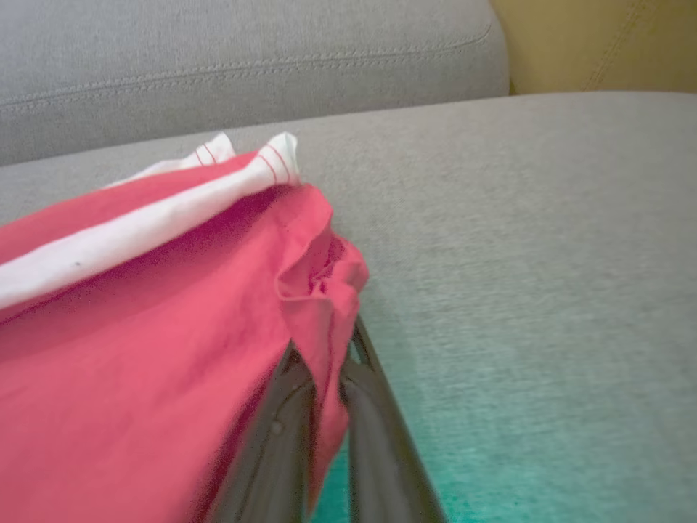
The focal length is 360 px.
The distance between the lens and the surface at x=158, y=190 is 13.1 centimeters.
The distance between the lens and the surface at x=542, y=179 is 17.1 centimeters.
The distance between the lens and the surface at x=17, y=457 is 8.1 centimeters.
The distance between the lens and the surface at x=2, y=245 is 11.5 centimeters.
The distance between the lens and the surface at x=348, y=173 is 17.3 centimeters.
